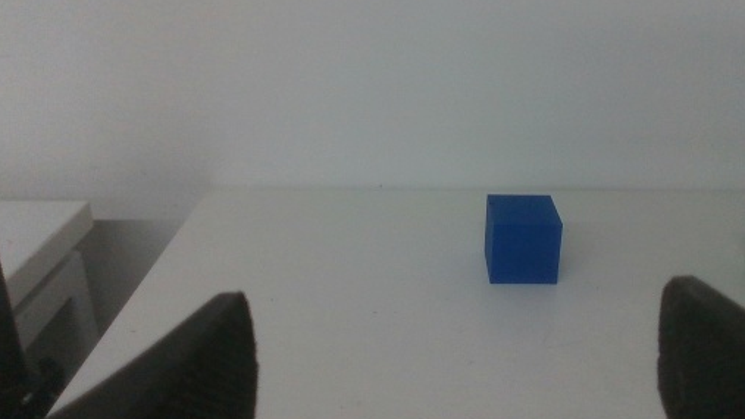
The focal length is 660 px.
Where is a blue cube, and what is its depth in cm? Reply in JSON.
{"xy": [523, 222], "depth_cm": 48.2}
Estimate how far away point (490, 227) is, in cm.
50.4
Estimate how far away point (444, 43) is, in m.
0.607
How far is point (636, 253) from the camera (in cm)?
54.7
